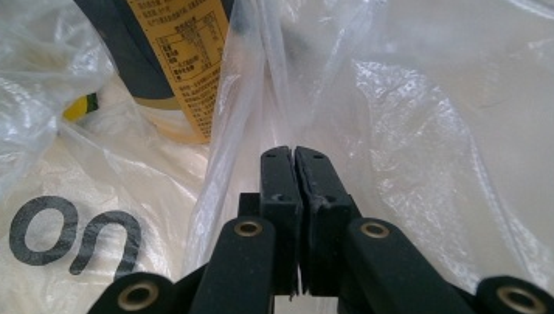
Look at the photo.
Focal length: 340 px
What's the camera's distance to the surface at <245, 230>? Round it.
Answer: 7 centimeters
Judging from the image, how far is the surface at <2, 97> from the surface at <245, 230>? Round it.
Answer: 15 centimeters
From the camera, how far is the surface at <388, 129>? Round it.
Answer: 14 centimeters
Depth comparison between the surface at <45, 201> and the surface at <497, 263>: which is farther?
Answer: the surface at <45, 201>
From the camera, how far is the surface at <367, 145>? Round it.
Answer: 14 centimeters
